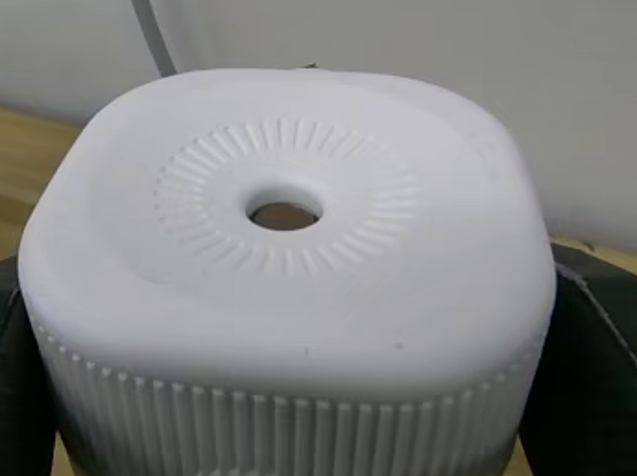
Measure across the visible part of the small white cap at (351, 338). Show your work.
True size: about 4.8 cm
Edges: (29, 308), (536, 356)
Apparent size = sqrt((536 - 29)^2 + (356 - 308)^2) = 509 px
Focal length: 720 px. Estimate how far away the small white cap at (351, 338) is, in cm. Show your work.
Distance from the camera = focal length * true size / apparent size = 720 * 4.8 / 509 = 6.8 cm
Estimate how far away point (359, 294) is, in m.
0.067
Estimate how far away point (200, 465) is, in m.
0.068
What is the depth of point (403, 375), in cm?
6.1
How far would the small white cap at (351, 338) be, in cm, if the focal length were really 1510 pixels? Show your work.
Distance from the camera = focal length * true size / apparent size = 1510 * 4.8 / 509 = 14.2 cm
